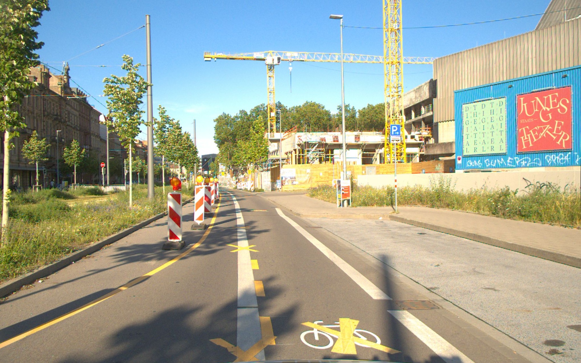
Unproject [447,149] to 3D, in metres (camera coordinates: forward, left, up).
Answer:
(68.86, -21.49, 3.89)

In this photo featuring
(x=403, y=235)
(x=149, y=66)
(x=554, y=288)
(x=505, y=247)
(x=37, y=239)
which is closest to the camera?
(x=554, y=288)

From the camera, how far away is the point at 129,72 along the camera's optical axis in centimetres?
2090

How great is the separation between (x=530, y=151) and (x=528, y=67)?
2594cm

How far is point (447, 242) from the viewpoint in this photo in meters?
11.3

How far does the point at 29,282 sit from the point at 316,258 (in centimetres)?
495

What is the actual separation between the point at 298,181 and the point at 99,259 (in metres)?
45.3

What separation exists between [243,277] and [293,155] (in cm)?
6566

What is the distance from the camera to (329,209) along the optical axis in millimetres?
21306

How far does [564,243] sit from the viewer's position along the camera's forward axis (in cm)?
935

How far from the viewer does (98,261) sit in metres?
8.91

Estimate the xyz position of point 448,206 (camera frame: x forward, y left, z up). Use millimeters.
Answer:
(19601, -6141, -1050)

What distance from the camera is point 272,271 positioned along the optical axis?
8136 mm

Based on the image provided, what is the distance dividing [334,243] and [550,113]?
30797 millimetres

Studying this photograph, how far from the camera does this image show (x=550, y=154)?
118 ft

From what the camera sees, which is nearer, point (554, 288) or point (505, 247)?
point (554, 288)

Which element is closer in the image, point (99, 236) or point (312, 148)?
point (99, 236)

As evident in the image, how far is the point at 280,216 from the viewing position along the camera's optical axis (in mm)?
19928

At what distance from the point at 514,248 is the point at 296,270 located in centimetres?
475

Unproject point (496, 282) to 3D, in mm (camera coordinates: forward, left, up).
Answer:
(7126, -2932, -1447)

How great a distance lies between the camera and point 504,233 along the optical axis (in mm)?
11061

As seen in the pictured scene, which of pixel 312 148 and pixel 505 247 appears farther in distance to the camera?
pixel 312 148

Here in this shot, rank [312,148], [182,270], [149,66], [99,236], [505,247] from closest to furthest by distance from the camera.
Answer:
[182,270] → [505,247] → [99,236] → [149,66] → [312,148]
